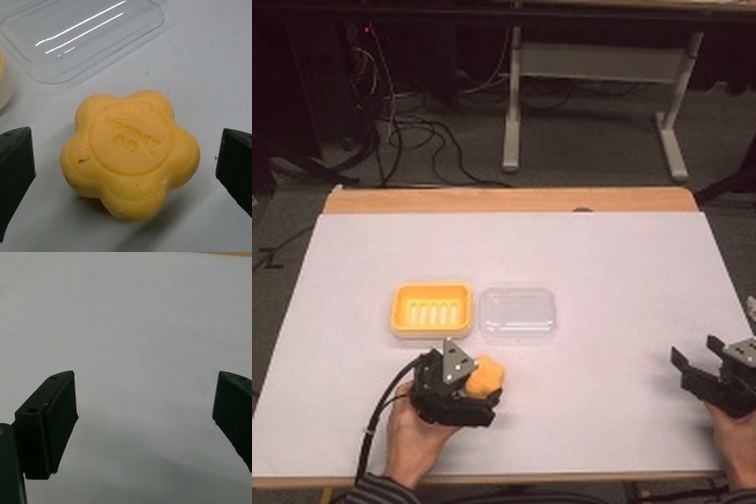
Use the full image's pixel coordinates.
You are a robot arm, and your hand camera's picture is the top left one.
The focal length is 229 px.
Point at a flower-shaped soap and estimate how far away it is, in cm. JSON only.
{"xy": [131, 153], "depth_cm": 9.7}
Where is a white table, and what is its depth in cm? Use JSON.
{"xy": [248, 67], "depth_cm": 16.6}
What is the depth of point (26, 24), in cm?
19.4
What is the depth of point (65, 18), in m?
0.197
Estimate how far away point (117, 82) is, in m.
0.161
